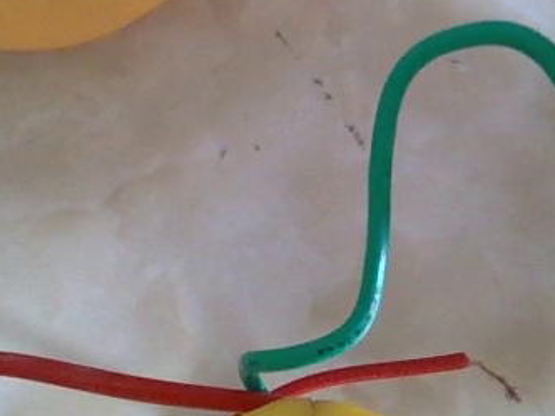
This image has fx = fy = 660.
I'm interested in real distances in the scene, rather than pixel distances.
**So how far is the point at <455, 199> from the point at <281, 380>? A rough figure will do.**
approx. 6 centimetres

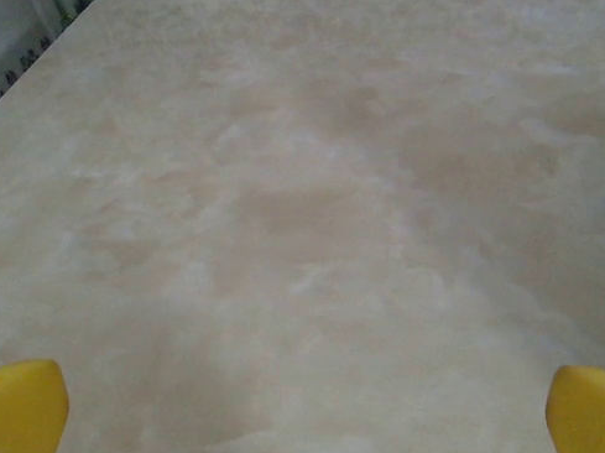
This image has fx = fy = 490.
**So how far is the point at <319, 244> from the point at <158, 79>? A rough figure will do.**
approx. 18 centimetres

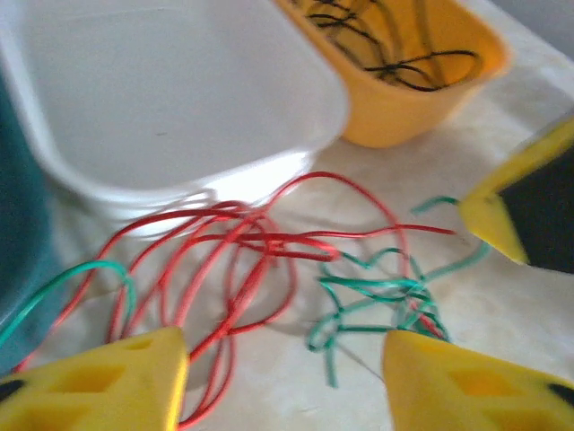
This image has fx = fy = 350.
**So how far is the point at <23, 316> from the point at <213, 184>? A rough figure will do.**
approx. 9 centimetres

